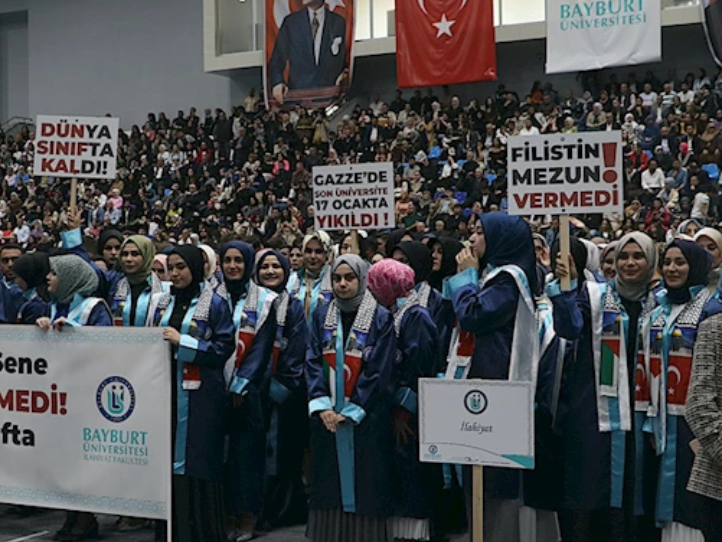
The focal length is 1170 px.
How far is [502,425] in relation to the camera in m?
5.37

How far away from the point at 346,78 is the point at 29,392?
19.4m

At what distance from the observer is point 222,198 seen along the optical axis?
23759 mm

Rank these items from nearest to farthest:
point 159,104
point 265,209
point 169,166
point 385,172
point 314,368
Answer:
point 314,368, point 385,172, point 265,209, point 169,166, point 159,104

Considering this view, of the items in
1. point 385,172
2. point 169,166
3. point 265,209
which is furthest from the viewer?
point 169,166

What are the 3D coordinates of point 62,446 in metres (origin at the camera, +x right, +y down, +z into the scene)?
(-1.82, 1.07, 7.06)

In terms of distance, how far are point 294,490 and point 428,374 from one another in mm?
1589

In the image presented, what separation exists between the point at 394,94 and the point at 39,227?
866 centimetres

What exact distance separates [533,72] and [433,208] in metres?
7.41

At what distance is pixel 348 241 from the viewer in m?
9.26

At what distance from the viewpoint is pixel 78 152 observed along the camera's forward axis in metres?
10.1

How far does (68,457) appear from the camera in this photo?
7.03 m

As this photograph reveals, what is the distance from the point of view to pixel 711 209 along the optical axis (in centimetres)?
1773

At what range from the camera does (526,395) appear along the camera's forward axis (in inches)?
210

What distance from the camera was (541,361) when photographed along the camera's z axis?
20.8ft

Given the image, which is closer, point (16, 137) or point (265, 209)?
point (265, 209)

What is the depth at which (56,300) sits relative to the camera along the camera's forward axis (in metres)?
7.47

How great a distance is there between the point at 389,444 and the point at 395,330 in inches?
25.1

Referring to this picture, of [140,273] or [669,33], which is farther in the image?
[669,33]

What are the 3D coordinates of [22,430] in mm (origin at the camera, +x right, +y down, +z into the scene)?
(-2104, 991, 7181)

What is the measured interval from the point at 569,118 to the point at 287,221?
5.70 metres

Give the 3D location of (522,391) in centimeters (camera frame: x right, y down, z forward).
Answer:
(72, 54, 533)
